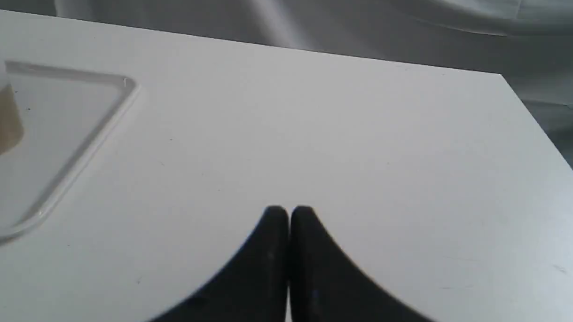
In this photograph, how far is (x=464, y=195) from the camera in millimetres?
440

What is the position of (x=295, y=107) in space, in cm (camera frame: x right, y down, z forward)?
(1.2, -6.8, 53.3)

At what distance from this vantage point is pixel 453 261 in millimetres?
363

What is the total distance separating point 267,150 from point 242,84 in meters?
0.150

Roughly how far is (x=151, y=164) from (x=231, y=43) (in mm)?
334

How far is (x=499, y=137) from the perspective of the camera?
550 mm

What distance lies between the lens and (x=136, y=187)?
0.376 m

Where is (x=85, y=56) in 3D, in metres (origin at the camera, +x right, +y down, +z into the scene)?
(-0.267, -0.139, 0.558)

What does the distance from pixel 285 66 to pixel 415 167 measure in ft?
0.866

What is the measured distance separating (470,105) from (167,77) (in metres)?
0.431

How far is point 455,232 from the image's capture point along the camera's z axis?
39.2 centimetres

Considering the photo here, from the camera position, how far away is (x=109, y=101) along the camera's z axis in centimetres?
47.9

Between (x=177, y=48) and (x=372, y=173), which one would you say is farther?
(x=177, y=48)

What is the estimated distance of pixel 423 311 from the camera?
0.318 m

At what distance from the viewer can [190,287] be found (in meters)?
0.305

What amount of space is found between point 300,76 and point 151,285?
39.3cm

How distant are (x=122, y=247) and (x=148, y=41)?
15.74 inches

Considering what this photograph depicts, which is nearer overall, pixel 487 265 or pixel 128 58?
pixel 487 265

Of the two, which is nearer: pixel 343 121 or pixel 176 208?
pixel 176 208

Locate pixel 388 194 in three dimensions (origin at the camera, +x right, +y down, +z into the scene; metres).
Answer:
(0.102, 0.034, 0.421)

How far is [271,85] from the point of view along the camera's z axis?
1.881 ft
